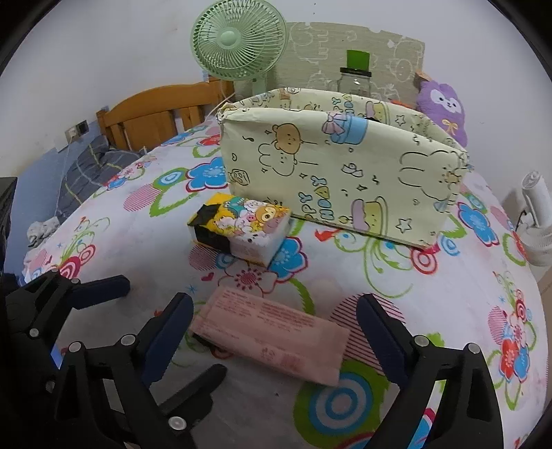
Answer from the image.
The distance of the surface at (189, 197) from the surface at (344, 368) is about 22.5 centimeters.
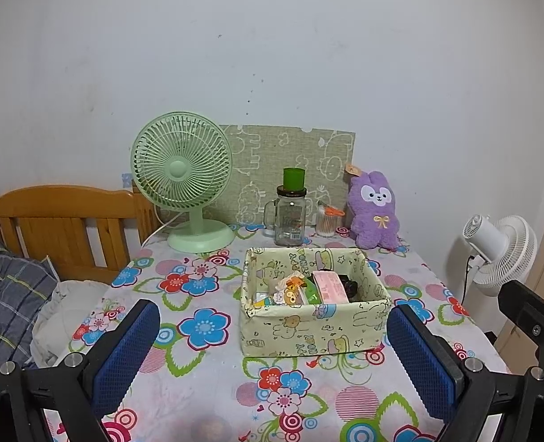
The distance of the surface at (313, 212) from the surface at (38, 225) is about 99.7 centimeters.
